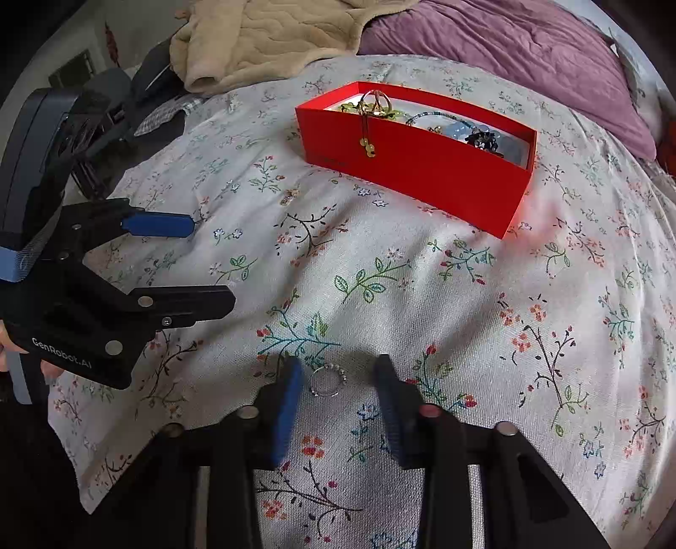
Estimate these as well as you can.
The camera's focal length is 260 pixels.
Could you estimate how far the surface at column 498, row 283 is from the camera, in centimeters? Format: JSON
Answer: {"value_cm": 12.6}
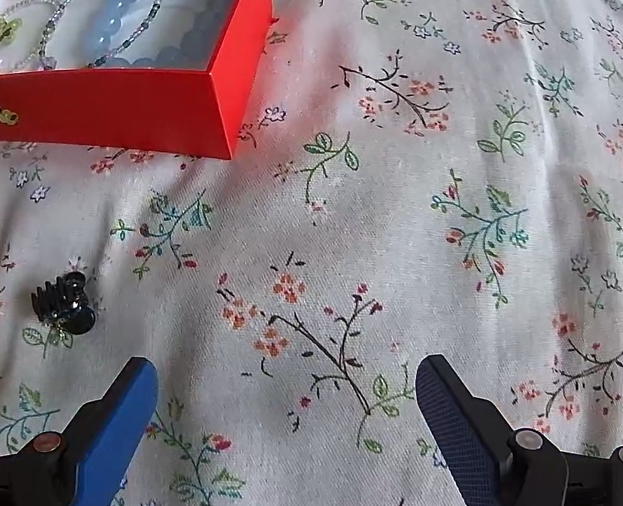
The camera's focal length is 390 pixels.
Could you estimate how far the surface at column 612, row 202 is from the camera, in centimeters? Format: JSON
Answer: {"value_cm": 15.7}
